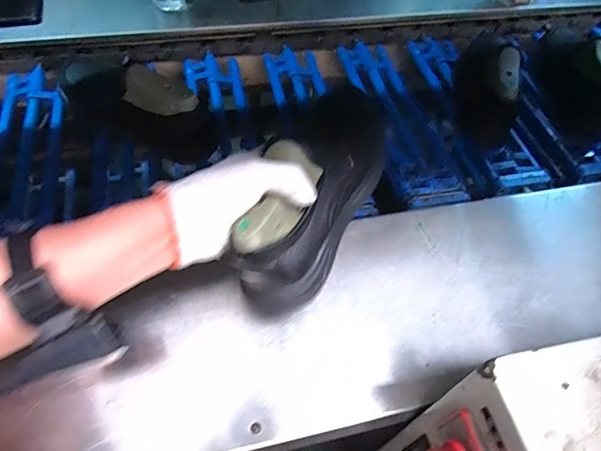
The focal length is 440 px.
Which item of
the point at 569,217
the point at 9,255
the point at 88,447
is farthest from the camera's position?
the point at 569,217

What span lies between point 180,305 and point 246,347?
86 mm

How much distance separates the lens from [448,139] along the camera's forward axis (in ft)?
2.320

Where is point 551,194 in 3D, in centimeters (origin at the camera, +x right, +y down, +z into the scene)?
(34.7, -4.3, 60.6)

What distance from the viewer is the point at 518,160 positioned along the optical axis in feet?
2.222

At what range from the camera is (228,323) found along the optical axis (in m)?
0.465

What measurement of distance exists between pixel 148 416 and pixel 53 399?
9.0 centimetres

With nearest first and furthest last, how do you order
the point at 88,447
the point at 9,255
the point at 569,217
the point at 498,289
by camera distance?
the point at 9,255 < the point at 88,447 < the point at 498,289 < the point at 569,217

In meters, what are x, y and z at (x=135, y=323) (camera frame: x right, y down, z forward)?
(-0.170, 0.101, 0.452)

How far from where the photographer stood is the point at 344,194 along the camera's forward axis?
42.1cm

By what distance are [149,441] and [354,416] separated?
0.191m

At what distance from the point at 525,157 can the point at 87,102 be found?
26.56 inches

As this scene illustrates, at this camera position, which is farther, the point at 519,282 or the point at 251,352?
the point at 519,282

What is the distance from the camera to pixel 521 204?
1.948ft

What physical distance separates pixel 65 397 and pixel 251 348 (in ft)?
0.585

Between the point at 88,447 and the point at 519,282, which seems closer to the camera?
the point at 88,447

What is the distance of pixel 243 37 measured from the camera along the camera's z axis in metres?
0.798

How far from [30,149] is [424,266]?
58.0 centimetres

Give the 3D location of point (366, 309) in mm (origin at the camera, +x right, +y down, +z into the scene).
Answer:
(72, 92, 481)

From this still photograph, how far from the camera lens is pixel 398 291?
49.7cm

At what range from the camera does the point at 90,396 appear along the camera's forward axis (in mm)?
413

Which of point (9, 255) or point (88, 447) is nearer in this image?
point (9, 255)

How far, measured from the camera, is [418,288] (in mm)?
503
